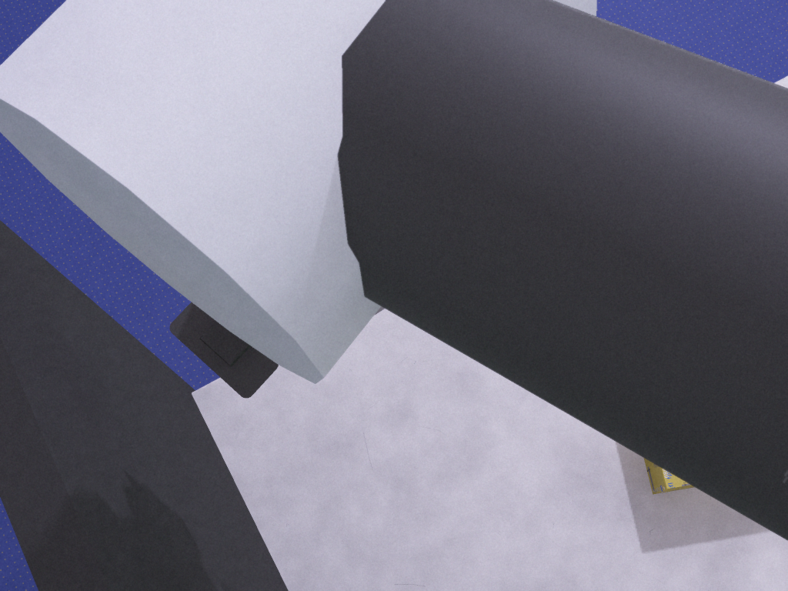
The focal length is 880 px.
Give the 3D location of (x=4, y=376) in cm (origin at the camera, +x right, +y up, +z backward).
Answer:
(-13.3, -2.8, -30.1)

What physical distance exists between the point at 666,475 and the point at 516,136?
563 mm

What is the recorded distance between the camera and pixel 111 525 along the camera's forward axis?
31.8cm

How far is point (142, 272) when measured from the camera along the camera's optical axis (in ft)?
4.615

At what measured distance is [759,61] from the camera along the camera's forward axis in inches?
59.37

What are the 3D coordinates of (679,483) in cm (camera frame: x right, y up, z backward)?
(21.3, -14.1, -65.9)

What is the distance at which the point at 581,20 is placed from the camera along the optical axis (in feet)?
0.551

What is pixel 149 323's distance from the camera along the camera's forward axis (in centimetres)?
138.1

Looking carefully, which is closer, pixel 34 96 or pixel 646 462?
pixel 34 96

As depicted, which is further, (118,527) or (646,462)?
(646,462)

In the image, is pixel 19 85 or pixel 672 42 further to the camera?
pixel 672 42

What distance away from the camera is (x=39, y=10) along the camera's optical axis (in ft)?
5.105

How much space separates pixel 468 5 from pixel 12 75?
0.290 feet

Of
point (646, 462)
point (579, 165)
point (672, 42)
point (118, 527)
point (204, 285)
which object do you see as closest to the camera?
point (579, 165)

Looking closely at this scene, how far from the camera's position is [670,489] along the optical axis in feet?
2.176

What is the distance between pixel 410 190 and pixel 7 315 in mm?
222

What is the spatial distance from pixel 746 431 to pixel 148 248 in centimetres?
13.8

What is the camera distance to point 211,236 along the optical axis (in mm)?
159

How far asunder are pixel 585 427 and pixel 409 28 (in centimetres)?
58.5

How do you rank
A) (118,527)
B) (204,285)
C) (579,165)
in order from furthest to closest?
(118,527)
(204,285)
(579,165)

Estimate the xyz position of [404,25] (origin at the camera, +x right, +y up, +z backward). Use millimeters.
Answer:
(2, 51, -168)

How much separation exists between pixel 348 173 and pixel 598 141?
0.047 metres

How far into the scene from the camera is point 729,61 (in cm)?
150.9
